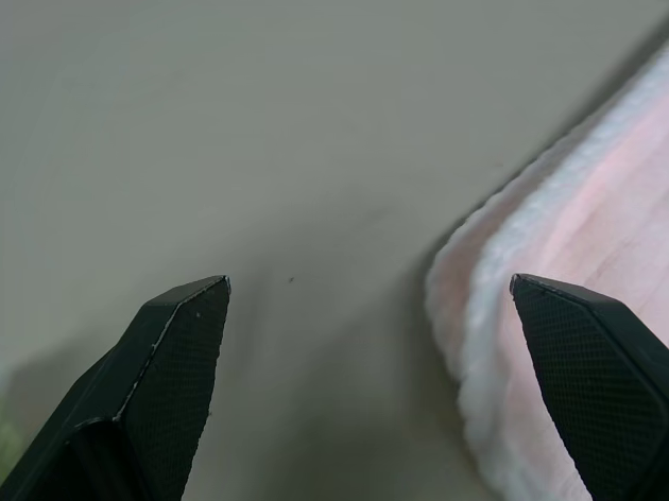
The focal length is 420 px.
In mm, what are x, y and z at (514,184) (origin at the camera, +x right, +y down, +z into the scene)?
(64, -24, 149)

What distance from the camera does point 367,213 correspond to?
6.20 inches

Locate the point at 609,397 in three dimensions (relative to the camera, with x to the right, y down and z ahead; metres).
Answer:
(0.045, 0.024, 0.067)

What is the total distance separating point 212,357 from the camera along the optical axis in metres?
0.090

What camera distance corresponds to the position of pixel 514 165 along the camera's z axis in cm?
15.6

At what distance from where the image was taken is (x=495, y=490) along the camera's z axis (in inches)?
3.70

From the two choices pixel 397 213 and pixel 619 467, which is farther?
pixel 397 213

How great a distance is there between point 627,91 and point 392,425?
0.149m

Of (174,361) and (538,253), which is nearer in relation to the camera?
(174,361)

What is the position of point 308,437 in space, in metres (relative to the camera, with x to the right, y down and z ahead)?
(-0.007, 0.049, 0.108)

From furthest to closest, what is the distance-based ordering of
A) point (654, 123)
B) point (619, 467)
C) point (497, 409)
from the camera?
point (654, 123) > point (497, 409) > point (619, 467)

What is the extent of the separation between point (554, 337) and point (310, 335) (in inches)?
2.84

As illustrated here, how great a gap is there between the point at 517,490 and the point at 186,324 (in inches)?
3.20

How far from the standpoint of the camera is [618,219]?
0.130 metres

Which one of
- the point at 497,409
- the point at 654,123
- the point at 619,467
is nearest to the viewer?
the point at 619,467

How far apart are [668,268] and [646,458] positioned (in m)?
0.085

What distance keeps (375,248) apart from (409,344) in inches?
1.50

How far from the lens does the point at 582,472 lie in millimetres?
74

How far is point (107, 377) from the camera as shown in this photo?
61 millimetres

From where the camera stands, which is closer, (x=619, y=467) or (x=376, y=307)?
(x=619, y=467)

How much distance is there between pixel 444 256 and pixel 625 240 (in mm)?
54

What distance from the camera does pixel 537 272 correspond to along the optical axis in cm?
12.6

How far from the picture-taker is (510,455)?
97 millimetres
